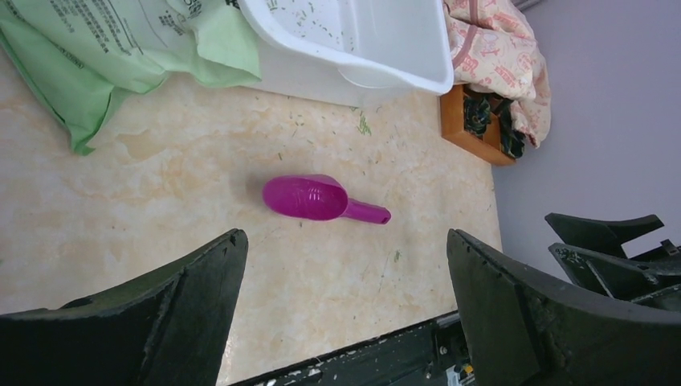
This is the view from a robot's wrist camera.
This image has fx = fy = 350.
**Would you say the scoop near column 308, row 196 is left or right of the gripper?**
Left

**how far ahead of the gripper tips is the scoop near column 308, row 196 along its axis
Roughly is fine.**
173 mm

